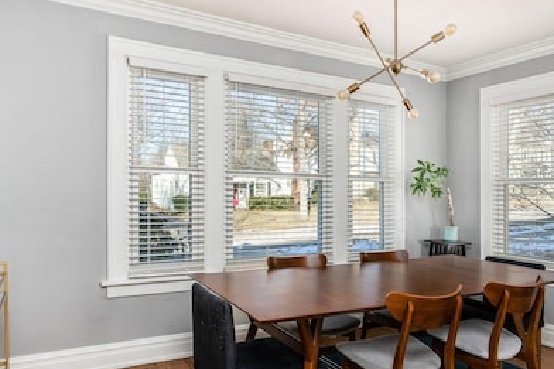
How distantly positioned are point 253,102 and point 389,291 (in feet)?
7.46

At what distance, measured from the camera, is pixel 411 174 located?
457 centimetres

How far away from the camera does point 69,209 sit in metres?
3.27

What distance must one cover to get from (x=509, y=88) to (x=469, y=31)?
78 cm

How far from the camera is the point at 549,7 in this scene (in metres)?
3.26

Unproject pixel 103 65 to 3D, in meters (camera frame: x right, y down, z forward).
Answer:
(-1.18, -0.80, 3.42)

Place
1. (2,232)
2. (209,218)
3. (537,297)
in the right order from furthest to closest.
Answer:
(209,218), (2,232), (537,297)

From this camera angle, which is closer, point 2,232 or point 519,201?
point 2,232

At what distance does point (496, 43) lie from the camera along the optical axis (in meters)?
4.00

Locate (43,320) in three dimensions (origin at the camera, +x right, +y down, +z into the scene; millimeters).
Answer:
(-1540, 910, 3161)

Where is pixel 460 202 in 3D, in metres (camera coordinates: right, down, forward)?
(1.90, 0.19, 4.64)

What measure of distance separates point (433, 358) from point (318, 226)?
7.19 feet

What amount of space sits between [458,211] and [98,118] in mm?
3428

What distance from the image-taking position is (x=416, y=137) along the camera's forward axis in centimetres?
466

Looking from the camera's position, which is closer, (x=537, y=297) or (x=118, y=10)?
(x=537, y=297)

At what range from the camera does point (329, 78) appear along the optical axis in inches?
165

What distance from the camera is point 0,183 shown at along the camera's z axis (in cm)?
311

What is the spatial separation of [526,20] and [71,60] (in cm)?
329

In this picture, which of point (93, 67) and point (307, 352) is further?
point (93, 67)

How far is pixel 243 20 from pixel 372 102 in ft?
4.67

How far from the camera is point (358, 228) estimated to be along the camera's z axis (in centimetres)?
435

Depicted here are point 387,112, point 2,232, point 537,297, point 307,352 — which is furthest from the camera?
point 387,112

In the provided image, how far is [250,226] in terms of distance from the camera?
390cm
